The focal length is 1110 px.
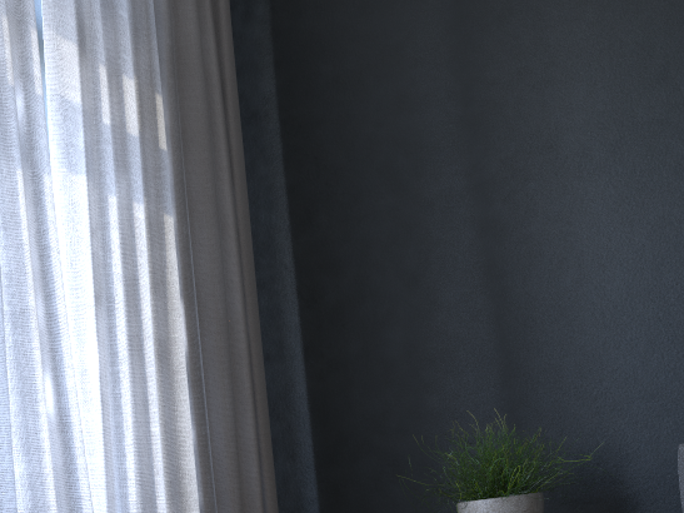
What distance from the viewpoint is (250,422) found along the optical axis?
3.24 meters

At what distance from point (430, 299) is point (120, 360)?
1159mm

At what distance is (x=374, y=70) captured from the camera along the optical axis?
12.4 ft

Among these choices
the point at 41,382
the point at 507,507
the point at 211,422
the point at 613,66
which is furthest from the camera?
the point at 613,66

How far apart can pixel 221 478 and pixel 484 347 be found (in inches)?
36.0

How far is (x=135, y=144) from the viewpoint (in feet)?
9.89

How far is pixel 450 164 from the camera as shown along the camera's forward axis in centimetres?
361

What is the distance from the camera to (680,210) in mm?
3263

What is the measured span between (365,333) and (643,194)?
1.00 metres

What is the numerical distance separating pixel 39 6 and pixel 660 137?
73.5 inches

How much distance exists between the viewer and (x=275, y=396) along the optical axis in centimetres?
374

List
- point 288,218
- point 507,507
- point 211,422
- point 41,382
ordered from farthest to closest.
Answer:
point 288,218 → point 211,422 → point 507,507 → point 41,382

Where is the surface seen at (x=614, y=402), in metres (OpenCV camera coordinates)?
(0.81, 0.44, 3.25)

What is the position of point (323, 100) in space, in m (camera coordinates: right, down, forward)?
(-0.06, -0.53, 3.85)

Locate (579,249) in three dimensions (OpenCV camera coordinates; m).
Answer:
(0.73, -0.02, 3.38)

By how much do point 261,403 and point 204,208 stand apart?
61cm

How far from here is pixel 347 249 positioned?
12.2ft

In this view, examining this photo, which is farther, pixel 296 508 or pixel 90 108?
pixel 296 508

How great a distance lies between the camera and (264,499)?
328cm

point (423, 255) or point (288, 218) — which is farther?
point (288, 218)

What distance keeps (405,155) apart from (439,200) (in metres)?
0.20

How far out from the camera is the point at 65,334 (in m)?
2.55

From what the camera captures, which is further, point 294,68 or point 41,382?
point 294,68
